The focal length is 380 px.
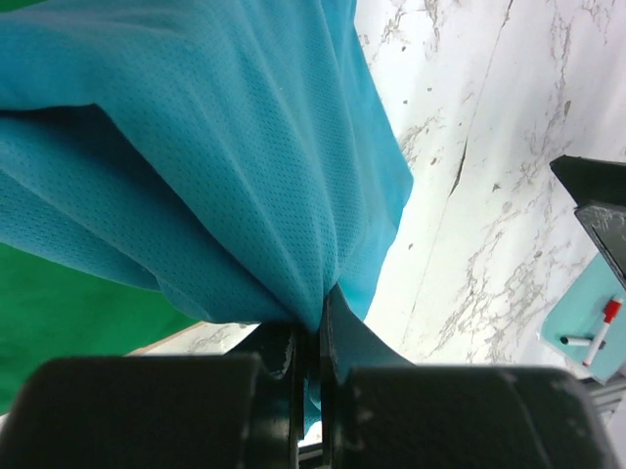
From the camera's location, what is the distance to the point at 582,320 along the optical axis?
0.542 metres

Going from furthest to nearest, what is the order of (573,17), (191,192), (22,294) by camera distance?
1. (573,17)
2. (22,294)
3. (191,192)

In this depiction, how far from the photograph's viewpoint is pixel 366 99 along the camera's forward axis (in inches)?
9.68

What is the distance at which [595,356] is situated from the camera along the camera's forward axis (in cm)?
60.0

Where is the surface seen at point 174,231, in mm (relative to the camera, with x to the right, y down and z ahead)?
(-36, -1, 95)

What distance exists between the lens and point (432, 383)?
0.032 m

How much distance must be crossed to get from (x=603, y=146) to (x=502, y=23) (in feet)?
0.674

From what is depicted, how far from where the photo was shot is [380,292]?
1.182 feet

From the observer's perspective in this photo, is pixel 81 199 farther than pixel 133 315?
No

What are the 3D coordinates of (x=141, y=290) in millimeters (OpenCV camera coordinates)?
(-101, 31, 216)

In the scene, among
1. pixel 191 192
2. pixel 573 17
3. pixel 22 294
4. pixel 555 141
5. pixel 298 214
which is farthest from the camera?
pixel 555 141

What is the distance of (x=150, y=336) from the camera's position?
236 mm

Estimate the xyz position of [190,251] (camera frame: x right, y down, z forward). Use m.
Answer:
(-0.033, 0.004, 0.097)

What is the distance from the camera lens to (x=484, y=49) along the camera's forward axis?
298 mm

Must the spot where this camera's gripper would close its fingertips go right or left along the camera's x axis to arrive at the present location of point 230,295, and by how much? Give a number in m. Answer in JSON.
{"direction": "left", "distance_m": 0.021}

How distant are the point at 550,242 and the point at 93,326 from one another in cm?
45.2

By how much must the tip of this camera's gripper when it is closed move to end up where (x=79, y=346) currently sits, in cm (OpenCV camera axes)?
(-13.2, 4.3, 6.2)

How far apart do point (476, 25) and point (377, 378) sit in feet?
1.075

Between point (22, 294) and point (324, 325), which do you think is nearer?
point (324, 325)

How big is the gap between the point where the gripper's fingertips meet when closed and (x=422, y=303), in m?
0.268

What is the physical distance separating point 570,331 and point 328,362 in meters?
0.603

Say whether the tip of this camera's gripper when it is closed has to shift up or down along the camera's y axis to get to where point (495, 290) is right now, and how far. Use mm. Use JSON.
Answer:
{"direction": "down", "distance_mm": 43}

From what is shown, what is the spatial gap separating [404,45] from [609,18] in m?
0.214

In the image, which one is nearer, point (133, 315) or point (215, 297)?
point (215, 297)

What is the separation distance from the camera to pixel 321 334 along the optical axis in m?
0.090

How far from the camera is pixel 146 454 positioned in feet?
0.095

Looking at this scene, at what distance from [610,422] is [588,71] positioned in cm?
72.4
